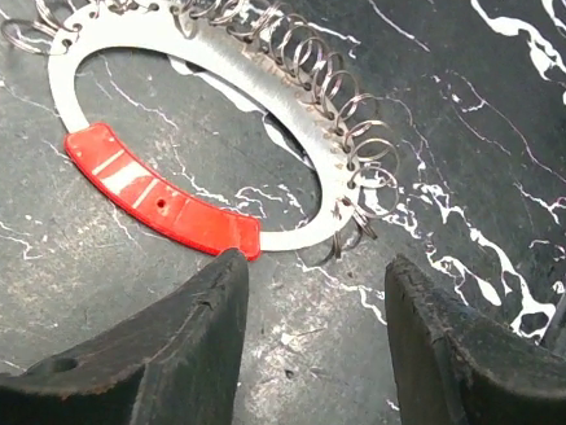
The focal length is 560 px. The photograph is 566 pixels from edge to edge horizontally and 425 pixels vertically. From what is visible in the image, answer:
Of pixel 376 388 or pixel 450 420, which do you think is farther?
pixel 376 388

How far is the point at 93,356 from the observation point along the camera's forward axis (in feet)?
0.26

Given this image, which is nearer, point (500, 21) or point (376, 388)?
point (376, 388)

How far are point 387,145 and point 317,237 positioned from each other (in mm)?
56

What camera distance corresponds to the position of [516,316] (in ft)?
0.83

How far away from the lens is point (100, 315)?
0.20 meters

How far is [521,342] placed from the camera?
8.2 centimetres

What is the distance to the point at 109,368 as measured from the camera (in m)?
0.07

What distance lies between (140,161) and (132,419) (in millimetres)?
161

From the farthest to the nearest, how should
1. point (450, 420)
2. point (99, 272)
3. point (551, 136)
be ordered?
1. point (551, 136)
2. point (99, 272)
3. point (450, 420)

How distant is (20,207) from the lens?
0.20m

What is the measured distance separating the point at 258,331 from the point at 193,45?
0.12m

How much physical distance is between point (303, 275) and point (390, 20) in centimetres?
13.7

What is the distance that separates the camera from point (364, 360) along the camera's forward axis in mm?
225

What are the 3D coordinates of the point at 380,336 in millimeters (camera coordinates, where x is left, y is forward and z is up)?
(-40, 230, -51)

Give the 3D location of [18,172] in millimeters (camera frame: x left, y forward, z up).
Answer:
(92, 201, 14)

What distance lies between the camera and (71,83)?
8.37 inches

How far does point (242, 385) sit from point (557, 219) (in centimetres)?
17.9

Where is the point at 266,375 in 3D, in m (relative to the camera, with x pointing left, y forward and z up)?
(0.006, 0.212, -0.061)

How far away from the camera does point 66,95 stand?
21.1 cm

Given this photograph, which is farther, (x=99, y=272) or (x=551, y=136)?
(x=551, y=136)

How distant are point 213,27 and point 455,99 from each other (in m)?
0.12

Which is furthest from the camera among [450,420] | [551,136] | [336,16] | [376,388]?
[551,136]
